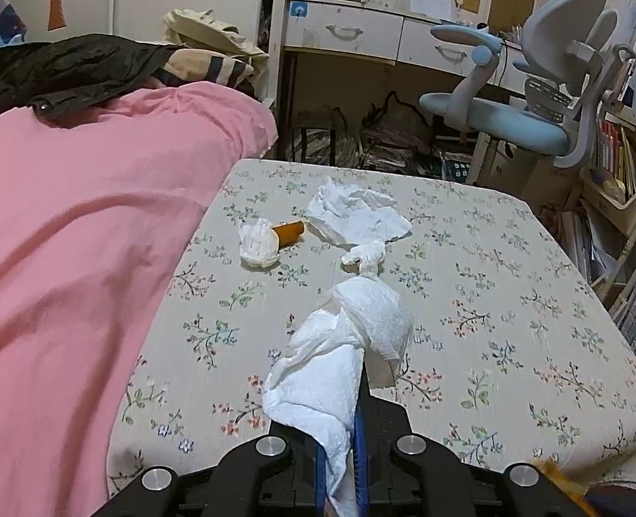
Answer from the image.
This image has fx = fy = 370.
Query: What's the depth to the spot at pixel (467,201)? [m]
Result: approximately 0.565 metres
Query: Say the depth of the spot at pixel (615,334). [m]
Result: approximately 0.318 metres
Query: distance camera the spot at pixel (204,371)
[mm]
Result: approximately 248 millimetres
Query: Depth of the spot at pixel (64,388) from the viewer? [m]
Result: approximately 0.190 metres
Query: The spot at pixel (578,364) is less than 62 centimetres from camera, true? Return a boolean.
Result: true
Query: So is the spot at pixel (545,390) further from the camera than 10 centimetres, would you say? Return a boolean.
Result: true
